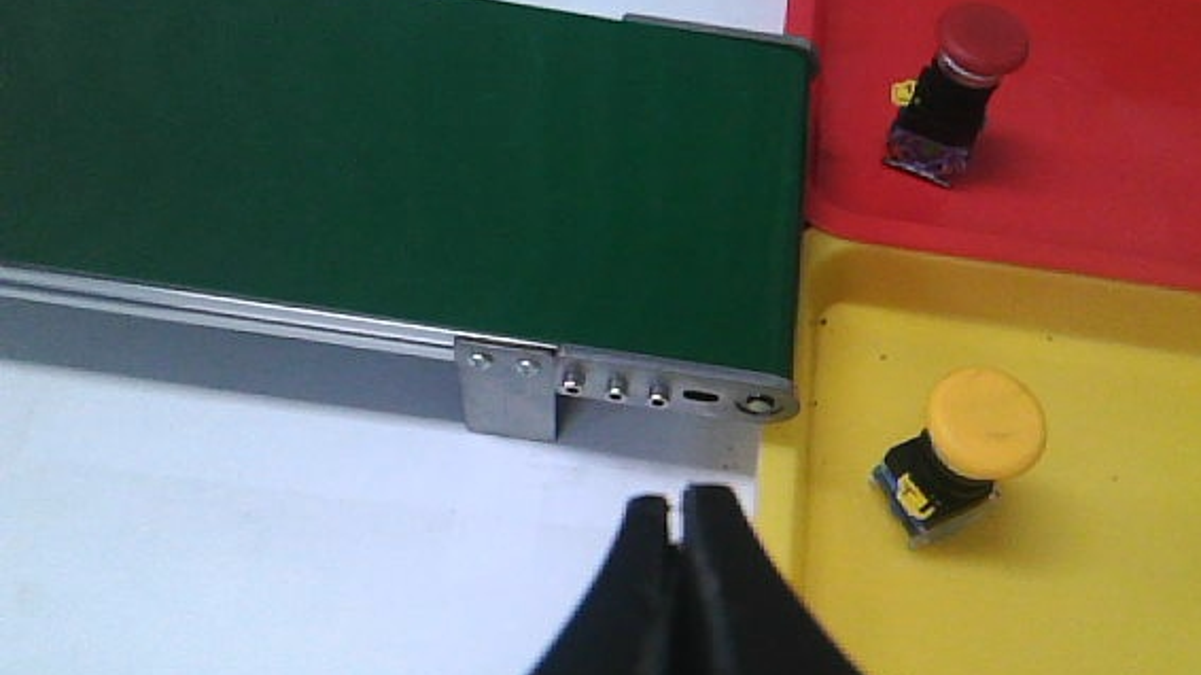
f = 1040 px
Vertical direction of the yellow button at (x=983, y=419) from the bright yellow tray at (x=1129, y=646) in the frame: up
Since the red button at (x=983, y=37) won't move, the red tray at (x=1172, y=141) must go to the left in the image to meet it.
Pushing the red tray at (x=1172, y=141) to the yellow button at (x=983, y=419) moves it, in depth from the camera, closer
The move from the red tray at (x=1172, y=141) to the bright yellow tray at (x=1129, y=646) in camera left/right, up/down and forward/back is 76 millimeters left, 195 millimeters down and 129 millimeters back.
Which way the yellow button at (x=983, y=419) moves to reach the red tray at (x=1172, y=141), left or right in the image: right.
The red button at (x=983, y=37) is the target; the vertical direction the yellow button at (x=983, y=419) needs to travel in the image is up.
